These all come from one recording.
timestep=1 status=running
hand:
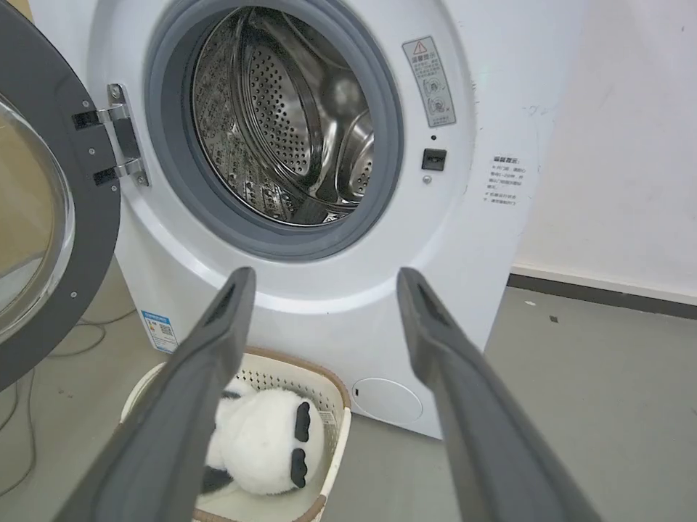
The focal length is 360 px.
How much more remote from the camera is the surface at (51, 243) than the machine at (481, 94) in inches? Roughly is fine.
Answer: 4 inches
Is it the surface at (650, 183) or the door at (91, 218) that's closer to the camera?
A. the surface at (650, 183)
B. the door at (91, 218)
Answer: B. the door at (91, 218)
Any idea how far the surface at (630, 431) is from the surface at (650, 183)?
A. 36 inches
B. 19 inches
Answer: B. 19 inches
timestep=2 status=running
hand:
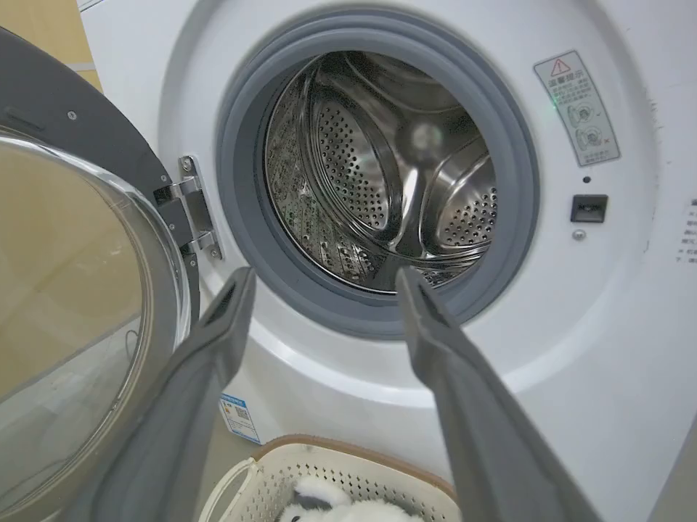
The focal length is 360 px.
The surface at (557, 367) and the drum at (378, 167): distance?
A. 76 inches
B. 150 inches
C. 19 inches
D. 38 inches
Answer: C. 19 inches
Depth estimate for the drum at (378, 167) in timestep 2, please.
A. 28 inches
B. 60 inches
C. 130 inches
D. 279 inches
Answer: A. 28 inches
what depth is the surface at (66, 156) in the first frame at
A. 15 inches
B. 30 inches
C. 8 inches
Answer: A. 15 inches
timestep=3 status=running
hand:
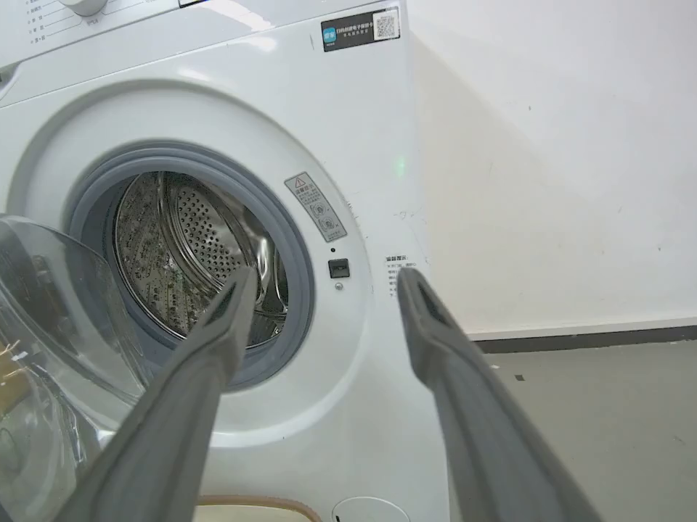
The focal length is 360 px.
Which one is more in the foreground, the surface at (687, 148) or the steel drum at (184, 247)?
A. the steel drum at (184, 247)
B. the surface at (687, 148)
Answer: A. the steel drum at (184, 247)
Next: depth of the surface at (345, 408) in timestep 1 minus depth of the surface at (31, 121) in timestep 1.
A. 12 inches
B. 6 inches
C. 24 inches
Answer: B. 6 inches
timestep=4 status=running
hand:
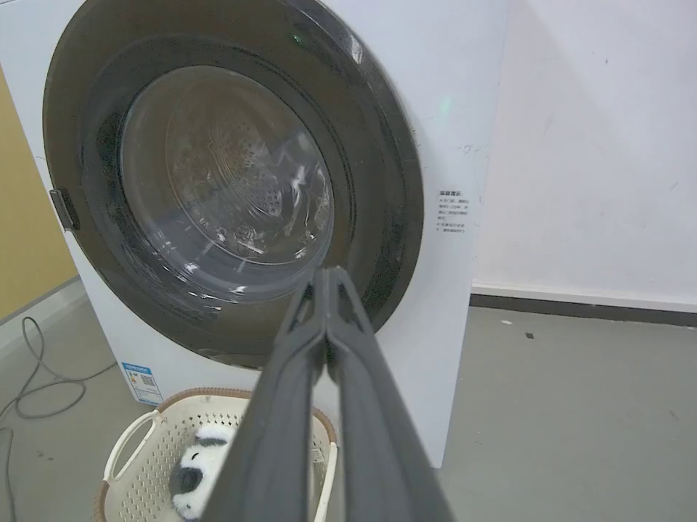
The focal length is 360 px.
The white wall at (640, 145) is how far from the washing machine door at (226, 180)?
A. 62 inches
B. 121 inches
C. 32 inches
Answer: C. 32 inches
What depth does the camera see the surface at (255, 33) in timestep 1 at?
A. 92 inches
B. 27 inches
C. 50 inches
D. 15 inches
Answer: B. 27 inches
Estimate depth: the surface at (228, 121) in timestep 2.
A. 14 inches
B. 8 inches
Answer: A. 14 inches
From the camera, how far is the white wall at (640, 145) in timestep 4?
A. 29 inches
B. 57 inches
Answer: A. 29 inches
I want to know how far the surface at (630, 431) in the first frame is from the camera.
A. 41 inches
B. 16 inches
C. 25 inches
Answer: C. 25 inches
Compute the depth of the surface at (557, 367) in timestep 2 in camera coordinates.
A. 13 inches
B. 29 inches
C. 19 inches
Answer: A. 13 inches
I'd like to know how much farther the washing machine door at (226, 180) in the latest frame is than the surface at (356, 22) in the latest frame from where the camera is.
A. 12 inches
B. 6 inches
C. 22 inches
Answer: B. 6 inches
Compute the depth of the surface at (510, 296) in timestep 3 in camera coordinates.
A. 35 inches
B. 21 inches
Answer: A. 35 inches
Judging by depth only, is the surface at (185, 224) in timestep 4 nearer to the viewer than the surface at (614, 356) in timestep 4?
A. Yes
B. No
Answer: A. Yes
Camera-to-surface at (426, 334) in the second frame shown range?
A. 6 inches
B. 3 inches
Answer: B. 3 inches
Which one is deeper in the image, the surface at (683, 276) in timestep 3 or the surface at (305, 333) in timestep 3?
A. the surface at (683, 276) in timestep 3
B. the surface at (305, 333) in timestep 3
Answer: A. the surface at (683, 276) in timestep 3
